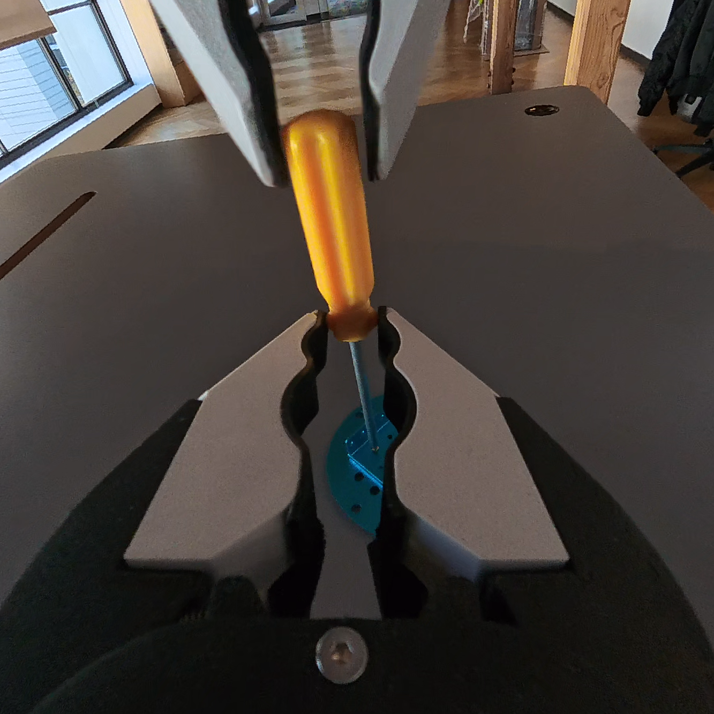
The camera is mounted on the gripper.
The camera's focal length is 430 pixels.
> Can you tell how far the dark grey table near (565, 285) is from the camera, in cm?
The camera is 27.1 cm from the dark grey table near (565, 285).
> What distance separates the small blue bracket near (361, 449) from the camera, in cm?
Somewhere near 20.3 cm.
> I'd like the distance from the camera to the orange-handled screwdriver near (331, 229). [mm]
112 mm.
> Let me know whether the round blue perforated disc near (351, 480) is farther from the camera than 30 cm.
no
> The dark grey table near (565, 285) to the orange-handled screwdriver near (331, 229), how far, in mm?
It's about 210 mm.
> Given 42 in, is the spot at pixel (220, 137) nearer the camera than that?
yes
